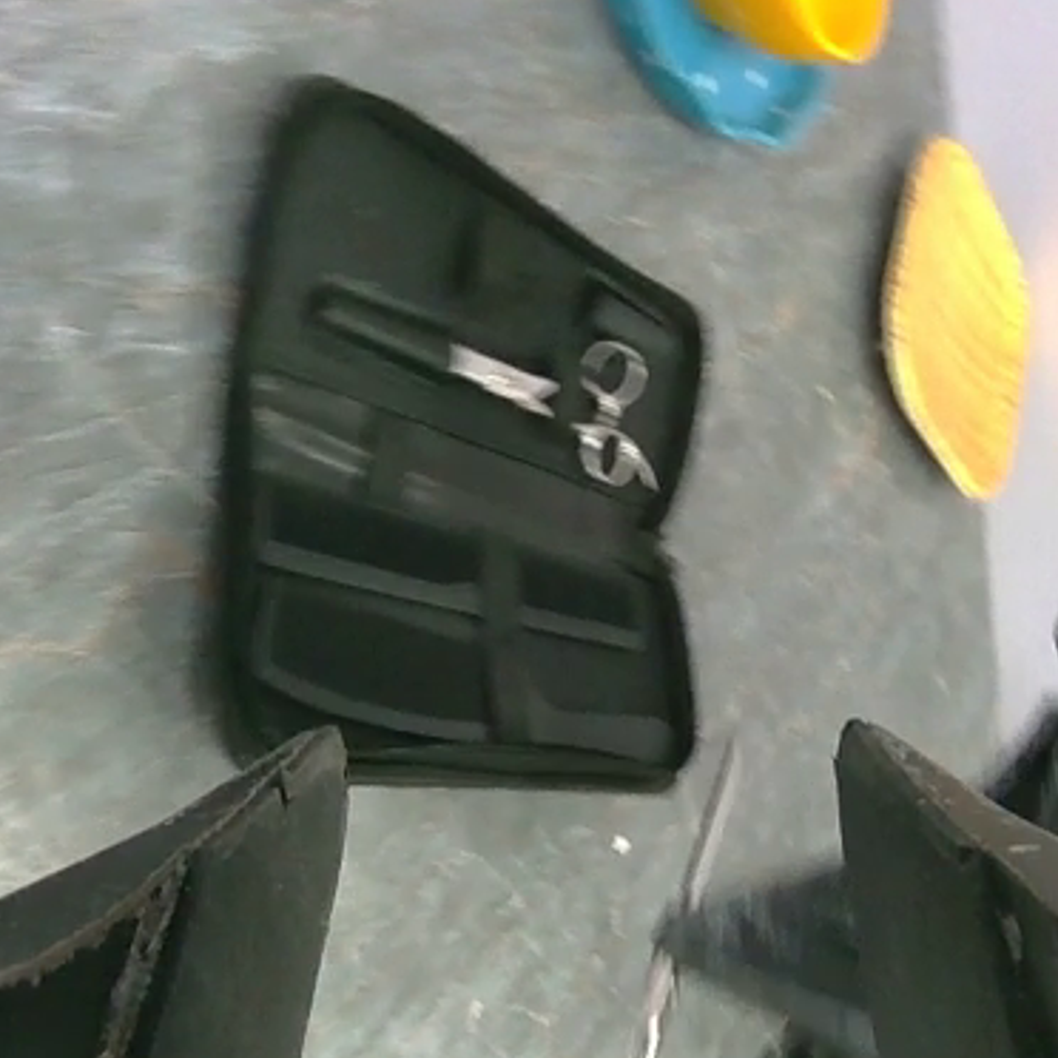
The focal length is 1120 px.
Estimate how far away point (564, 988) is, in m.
0.445
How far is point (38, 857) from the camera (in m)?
0.283
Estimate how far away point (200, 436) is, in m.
0.319
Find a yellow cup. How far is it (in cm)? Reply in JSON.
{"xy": [823, 18], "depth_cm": 50.3}
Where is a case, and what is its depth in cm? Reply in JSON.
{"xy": [450, 598], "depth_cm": 37.4}
